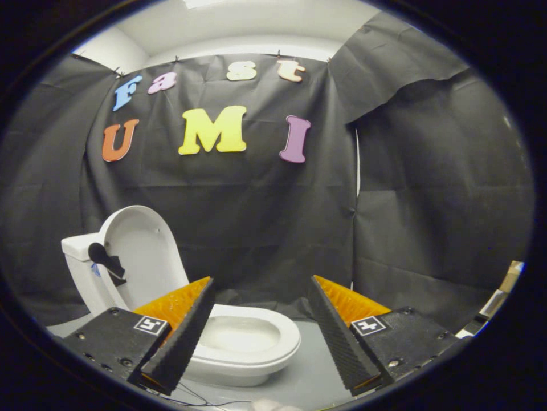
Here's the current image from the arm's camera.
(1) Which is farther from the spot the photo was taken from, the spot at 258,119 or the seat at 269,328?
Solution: the spot at 258,119
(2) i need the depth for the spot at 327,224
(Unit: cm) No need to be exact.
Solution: 105 centimeters
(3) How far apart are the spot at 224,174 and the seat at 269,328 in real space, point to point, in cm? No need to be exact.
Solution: 86 centimeters
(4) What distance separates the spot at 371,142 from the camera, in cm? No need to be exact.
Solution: 82 centimeters
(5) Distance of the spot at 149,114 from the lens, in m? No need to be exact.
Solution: 0.85 meters
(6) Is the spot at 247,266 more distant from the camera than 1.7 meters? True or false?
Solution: false
